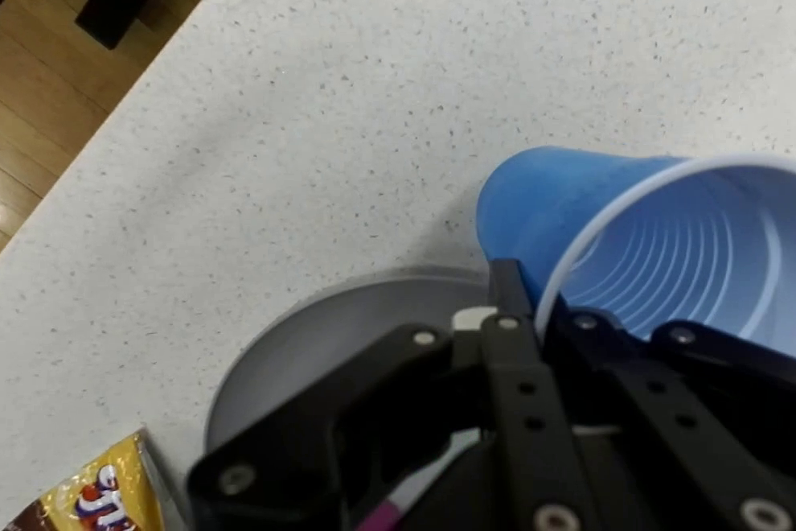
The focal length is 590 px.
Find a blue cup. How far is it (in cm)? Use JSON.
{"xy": [720, 242], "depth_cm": 19.2}
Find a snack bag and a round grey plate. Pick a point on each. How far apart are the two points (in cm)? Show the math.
Snack bag: at (112, 497), depth ≈ 37.4 cm
Round grey plate: at (345, 316), depth ≈ 34.6 cm
Difference in the image plane ≈ 19.2 cm
Depth difference = 37.4 − 34.6 = 2.8 cm
Straight-line distance = √(difference in the image plane² + depth difference²) = √(19.2² + 2.8²) = 19.4 cm
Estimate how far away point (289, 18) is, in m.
0.288
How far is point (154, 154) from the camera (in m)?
0.310
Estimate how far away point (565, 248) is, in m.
0.140
